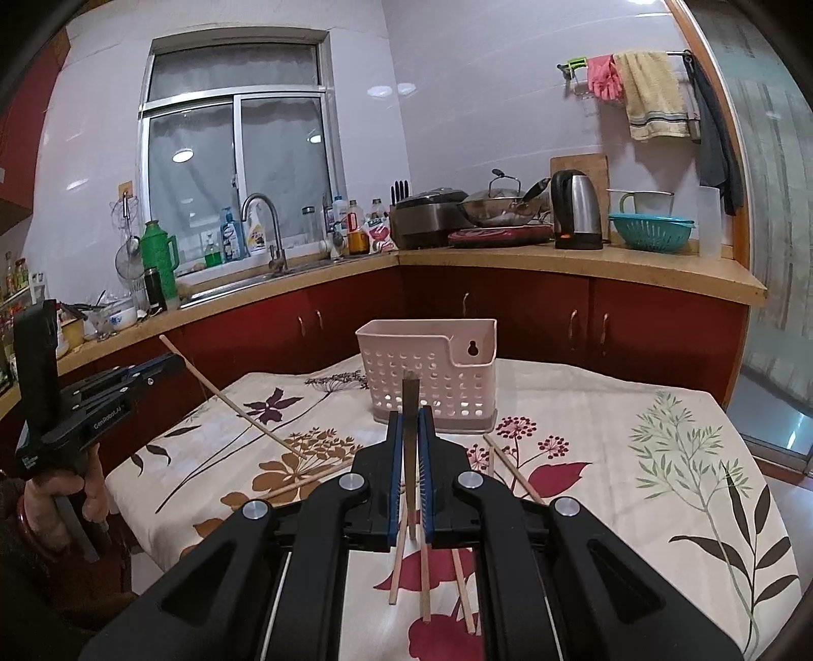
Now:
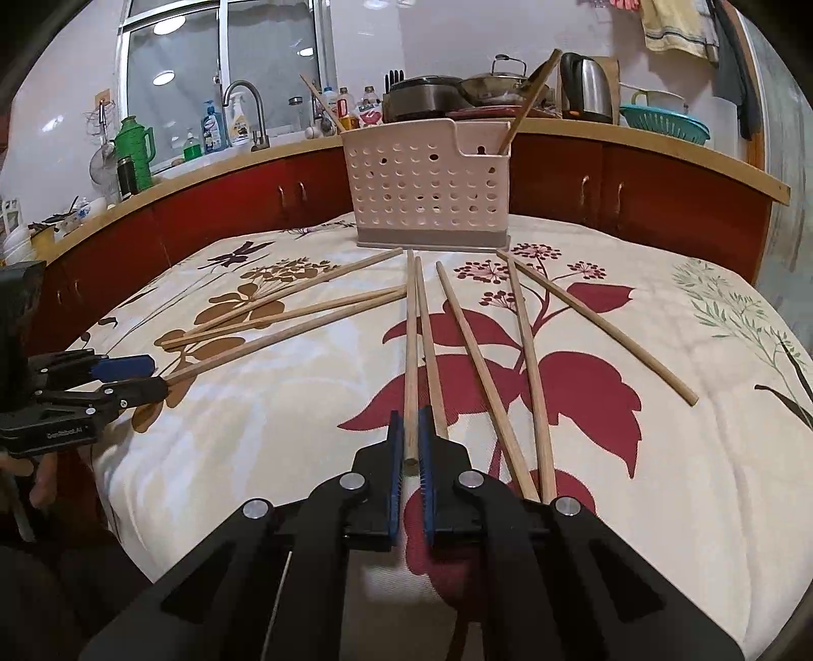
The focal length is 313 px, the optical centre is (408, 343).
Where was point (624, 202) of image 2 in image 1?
[609, 329]
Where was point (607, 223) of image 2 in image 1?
[594, 350]
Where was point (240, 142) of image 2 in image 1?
[258, 251]
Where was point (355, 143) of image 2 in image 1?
[369, 345]
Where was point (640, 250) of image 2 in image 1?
[610, 402]
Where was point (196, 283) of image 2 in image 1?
[241, 436]
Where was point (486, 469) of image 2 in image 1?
[450, 612]
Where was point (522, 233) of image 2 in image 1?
[508, 400]
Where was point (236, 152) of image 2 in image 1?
[254, 265]
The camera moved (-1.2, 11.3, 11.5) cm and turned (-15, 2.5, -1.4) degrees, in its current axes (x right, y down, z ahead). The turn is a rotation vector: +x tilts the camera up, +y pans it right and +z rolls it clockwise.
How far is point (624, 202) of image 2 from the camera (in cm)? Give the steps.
Match in image 1: (609, 329)
Lens distortion: too large to triangulate
Depth by eye ≈ 47.2 cm
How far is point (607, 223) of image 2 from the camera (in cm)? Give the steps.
Match in image 1: (594, 350)
Lens distortion: too large to triangulate
Depth by eye ≈ 52.2 cm
